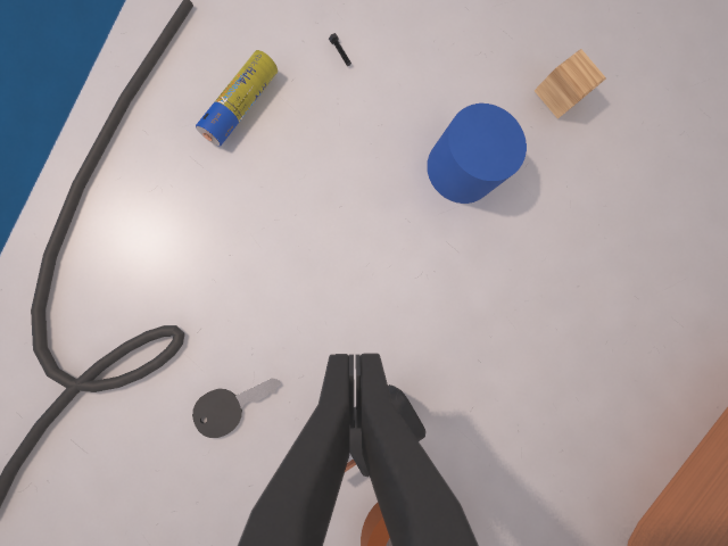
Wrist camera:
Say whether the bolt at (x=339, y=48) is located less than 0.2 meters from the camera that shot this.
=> No.
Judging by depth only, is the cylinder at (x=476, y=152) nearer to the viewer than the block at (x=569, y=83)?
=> Yes.
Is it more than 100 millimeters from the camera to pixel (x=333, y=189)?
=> Yes.
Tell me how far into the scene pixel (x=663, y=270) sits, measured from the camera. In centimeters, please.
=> 29.1 centimeters.
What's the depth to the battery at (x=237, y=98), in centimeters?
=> 24.2 centimeters.
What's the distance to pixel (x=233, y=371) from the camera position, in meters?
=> 0.234 meters.
